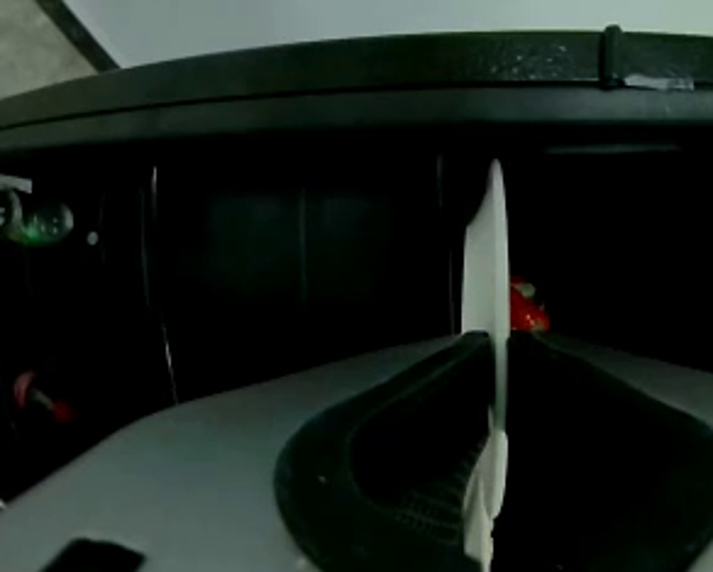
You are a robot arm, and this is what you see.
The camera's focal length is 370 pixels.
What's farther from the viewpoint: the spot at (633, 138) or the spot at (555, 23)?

the spot at (555, 23)

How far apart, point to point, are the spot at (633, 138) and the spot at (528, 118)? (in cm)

around 4.3cm

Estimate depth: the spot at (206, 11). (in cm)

around 51.1cm

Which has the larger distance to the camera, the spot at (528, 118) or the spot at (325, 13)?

the spot at (325, 13)

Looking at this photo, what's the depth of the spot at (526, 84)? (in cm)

around 10.1cm

